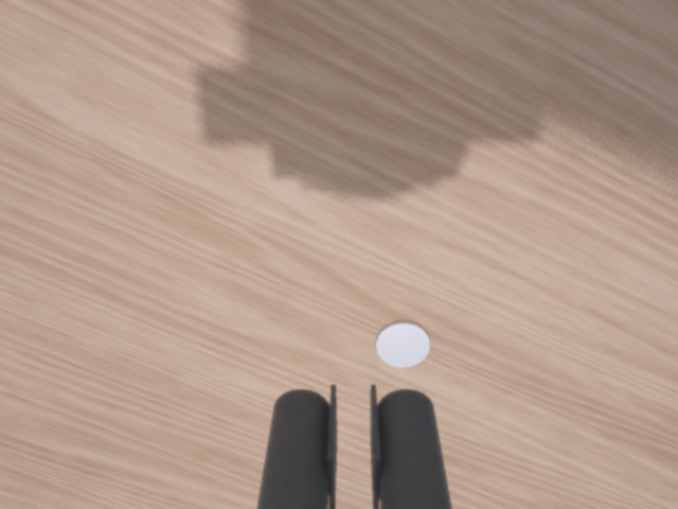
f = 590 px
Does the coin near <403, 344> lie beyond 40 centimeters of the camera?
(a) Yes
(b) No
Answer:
(b) No
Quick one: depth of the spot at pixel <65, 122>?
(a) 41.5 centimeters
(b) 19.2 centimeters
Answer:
(b) 19.2 centimeters
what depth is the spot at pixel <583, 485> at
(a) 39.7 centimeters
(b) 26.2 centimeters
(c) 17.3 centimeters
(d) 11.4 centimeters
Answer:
(b) 26.2 centimeters
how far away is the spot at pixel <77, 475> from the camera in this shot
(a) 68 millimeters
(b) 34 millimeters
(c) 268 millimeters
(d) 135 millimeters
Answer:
(c) 268 millimeters
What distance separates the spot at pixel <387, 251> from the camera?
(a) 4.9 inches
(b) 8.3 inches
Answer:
(b) 8.3 inches
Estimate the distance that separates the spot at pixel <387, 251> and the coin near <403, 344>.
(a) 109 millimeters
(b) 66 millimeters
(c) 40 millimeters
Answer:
(c) 40 millimeters
